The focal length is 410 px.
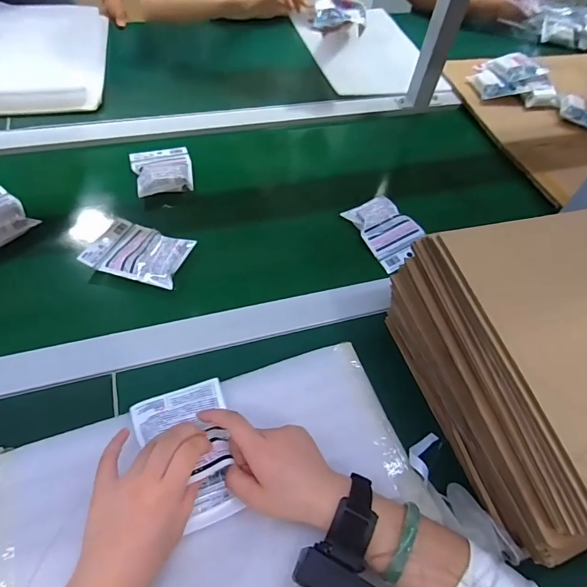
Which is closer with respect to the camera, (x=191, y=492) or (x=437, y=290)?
(x=191, y=492)

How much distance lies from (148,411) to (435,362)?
308 mm

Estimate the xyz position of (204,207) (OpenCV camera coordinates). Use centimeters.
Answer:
(-26.4, -25.7, 121.3)

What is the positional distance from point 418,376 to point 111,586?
0.366m

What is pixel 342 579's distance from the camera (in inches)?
13.85

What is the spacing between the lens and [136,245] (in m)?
0.580

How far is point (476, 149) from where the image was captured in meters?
0.845

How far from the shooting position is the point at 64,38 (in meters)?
0.900

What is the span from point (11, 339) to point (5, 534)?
0.425 m

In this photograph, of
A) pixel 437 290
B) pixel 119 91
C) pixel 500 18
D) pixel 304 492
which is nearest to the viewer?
pixel 304 492

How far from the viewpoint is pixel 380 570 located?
353mm

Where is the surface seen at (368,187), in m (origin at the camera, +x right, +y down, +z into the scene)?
(0.201, -0.286, 1.094)

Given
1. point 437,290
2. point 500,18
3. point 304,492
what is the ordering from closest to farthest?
point 304,492 < point 437,290 < point 500,18

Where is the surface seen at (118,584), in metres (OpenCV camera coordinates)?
(-0.129, 0.214, 0.300)

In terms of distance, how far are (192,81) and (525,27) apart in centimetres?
93.0

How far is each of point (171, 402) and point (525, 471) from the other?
341mm

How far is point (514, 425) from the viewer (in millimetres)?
345

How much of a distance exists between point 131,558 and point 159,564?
2.8 centimetres

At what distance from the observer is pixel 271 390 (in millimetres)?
478

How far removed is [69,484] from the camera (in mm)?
422

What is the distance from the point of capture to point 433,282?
428mm

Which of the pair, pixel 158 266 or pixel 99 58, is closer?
pixel 158 266

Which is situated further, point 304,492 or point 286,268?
point 286,268
